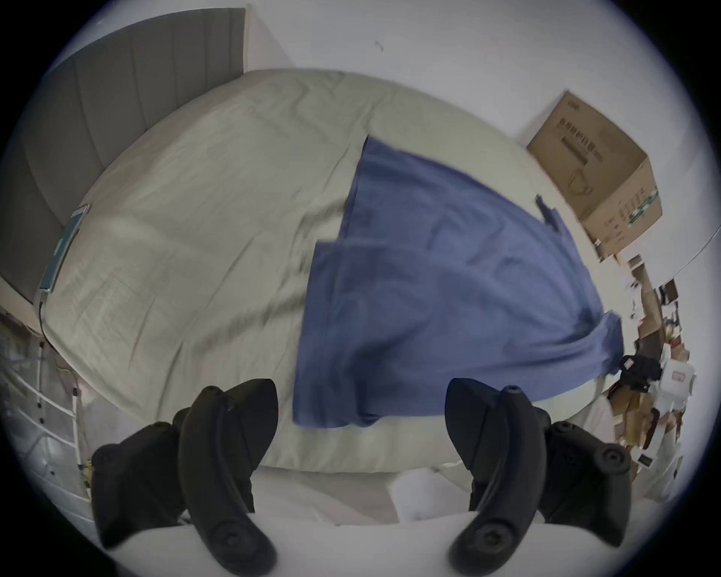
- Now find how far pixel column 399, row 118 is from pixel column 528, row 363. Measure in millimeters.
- In the real scene, pixel column 528, row 363 and pixel column 399, row 118 are separated by 520 mm, point to point.
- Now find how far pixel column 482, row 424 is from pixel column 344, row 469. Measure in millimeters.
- In the real scene, pixel column 344, row 469 and pixel column 482, row 424 are separated by 112 mm, point to point.
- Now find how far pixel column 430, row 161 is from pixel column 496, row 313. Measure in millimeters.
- In the real scene, pixel column 496, row 313 and pixel column 430, row 161 are separated by 261 mm, point to point.
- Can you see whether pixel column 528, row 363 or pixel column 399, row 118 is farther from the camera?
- Of pixel column 528, row 363 and pixel column 399, row 118, the more distant from the viewpoint is pixel column 399, row 118.
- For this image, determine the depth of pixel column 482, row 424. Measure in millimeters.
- In camera coordinates, pixel column 482, row 424 has a depth of 63 mm.
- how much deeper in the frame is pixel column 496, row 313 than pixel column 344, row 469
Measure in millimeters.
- The front-to-back separation from pixel column 344, row 469 back to pixel column 496, row 313 is 84 mm.
